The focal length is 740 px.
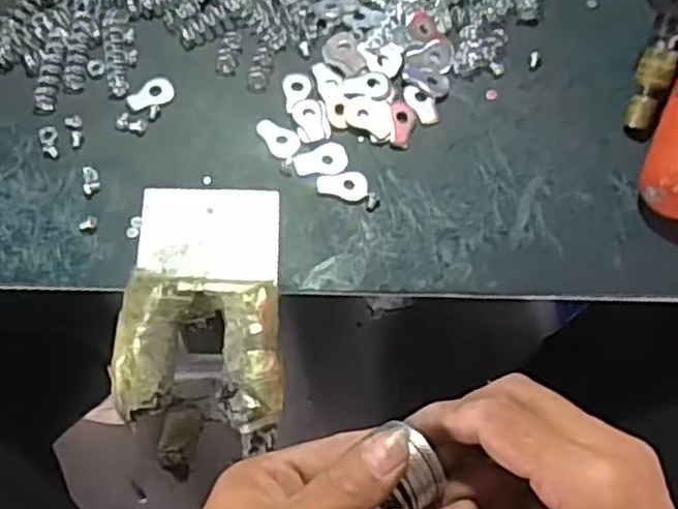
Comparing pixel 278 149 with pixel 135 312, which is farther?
pixel 278 149

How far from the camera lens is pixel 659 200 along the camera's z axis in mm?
403

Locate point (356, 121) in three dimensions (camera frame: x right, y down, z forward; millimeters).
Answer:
(10, -77, 430)

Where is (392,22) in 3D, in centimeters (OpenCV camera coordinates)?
(3.2, -14.1, 45.2)

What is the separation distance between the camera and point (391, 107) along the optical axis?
0.43 m

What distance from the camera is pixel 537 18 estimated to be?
468 mm

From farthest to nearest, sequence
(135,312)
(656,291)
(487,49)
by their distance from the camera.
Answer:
(487,49) → (656,291) → (135,312)

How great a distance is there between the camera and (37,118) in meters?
0.41

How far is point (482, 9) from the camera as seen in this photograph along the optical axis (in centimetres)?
46.3

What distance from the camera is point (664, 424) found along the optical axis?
1.657ft

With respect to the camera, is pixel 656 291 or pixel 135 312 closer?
pixel 135 312

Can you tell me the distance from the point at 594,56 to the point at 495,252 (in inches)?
5.96

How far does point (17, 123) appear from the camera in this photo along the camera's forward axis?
0.41m

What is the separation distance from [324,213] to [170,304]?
0.10 metres

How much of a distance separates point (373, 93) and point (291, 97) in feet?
0.16

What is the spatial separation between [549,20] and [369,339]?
1.902ft

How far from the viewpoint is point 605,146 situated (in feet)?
1.45

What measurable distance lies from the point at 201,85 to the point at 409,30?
0.426 ft

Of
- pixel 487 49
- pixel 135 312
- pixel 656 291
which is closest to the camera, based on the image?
pixel 135 312

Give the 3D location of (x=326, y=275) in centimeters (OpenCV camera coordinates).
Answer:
(-0.7, 1.1, 39.6)

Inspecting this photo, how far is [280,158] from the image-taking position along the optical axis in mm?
418

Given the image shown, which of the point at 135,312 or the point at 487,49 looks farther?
the point at 487,49

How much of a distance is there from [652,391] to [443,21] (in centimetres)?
28.1
